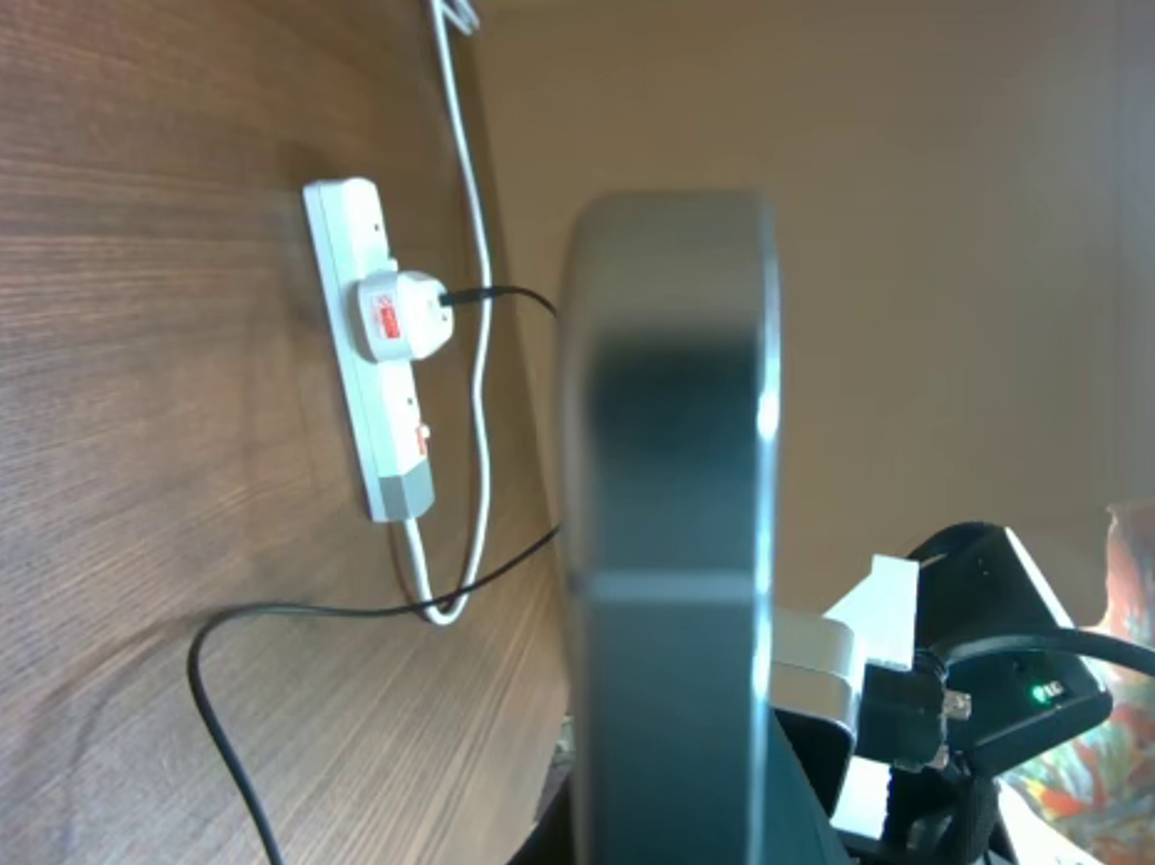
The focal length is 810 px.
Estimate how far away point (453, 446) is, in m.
0.633
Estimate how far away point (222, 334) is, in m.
0.360
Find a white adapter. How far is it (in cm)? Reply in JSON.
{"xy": [388, 314], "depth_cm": 44.2}
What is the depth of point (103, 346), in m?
0.290
